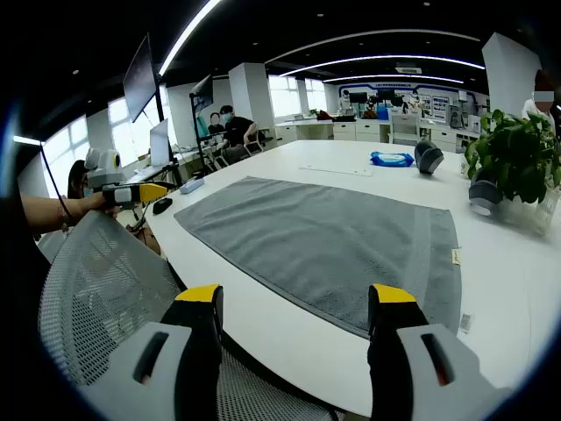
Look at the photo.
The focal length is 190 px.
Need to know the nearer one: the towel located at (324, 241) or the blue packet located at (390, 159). the towel
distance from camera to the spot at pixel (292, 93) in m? 5.64 m
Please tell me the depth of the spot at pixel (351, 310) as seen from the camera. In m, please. 0.19 m
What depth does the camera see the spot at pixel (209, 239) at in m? 0.38 m
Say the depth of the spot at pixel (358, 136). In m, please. 2.62 m
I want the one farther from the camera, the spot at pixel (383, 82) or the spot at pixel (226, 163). the spot at pixel (383, 82)
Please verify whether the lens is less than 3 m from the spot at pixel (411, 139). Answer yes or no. yes
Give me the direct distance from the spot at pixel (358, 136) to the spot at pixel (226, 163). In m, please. 2.04 m
